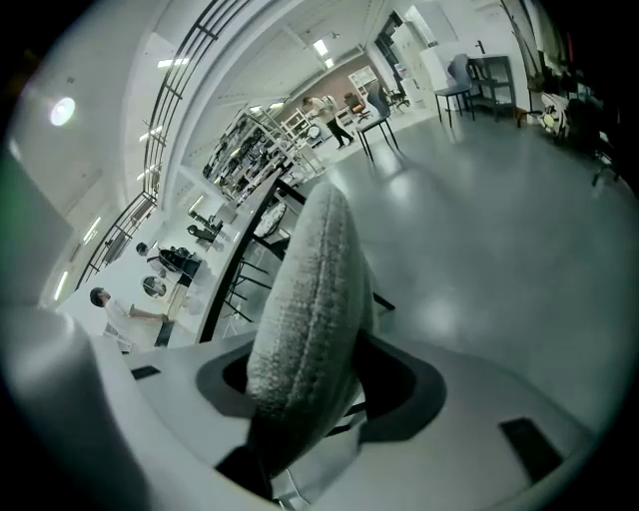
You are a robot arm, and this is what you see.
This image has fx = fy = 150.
Question: Could you tell me how far apart the point at [382, 184] and the point at [289, 171] really are (centimeters)?
Answer: 195 cm

Question: Could you tell me how far apart the point at [247, 257] and the point at [433, 195] really are (centimeters)?
Answer: 257 cm

Question: Could you tell me how far apart the point at [301, 182] and the point at [379, 214] really are (centimeters)?
Answer: 228 cm

Question: In this photo, does the point at [284, 153] lie less than 440 cm from the point the shot was taken from? (Y/N)
Answer: Y

Question: Camera distance of the point at [382, 184] (centimeters)?
Answer: 128 cm

Question: Camera distance of the point at [289, 171] (centimeters)?
Answer: 255 cm

Question: Tell me how far into the scene the point at [247, 257] sits, measured from the camera. (in centimeters)
Answer: 238 cm

